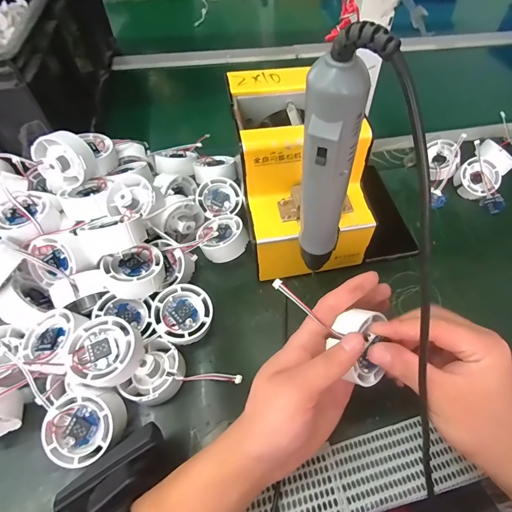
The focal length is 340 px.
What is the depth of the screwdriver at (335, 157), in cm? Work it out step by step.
Opposite edges: (384, 26), (306, 267)
Physical size across the line of sight: about 16.3 cm
Size in the image = sqrt((384 - 306)^2 + (267 - 26)^2) = 253 px
Distance = focal length * physical size / size in the image = 340 * 16.3 / 253 = 21.9 cm
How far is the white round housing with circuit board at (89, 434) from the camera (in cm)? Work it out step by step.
Opposite edges: (41, 426), (126, 426)
Physical size across the line of sight: about 6.9 cm
Size in the image = 126 - 41 = 85 px
Distance = focal length * physical size / size in the image = 340 * 6.9 / 85 = 27.6 cm
